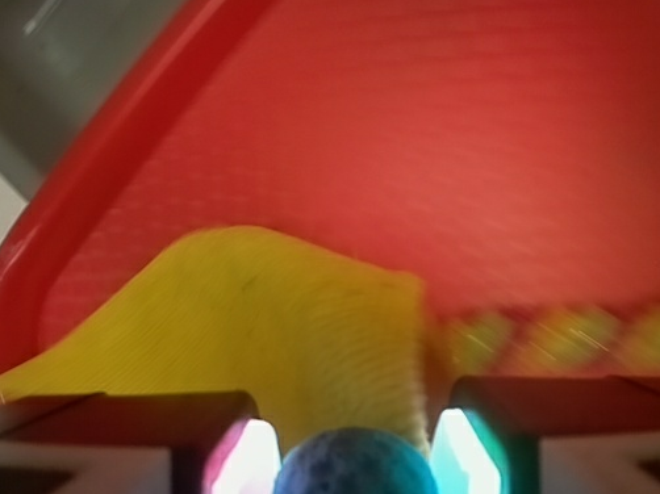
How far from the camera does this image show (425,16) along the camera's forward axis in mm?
169

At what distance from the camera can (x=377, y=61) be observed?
0.171m

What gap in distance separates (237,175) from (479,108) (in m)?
0.098

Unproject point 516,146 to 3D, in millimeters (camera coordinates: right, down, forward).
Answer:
(71, -39, 164)

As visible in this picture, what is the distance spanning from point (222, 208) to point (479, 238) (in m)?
0.102

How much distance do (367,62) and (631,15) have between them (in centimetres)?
10.5

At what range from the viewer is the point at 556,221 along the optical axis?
0.162 meters

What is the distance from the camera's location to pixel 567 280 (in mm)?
159

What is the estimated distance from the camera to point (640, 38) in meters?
0.159

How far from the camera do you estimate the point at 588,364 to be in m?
0.155

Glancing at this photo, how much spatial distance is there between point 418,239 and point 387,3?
95 mm

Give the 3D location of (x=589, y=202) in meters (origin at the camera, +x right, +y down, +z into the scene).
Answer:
(0.099, -0.017, 0.160)

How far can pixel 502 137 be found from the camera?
16.5 centimetres

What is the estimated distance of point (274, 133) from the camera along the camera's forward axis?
175 millimetres

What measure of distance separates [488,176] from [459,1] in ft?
0.230

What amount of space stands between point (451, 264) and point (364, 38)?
0.312 feet

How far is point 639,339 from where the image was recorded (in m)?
0.155

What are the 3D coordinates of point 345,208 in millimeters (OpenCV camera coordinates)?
(6, -15, 170)
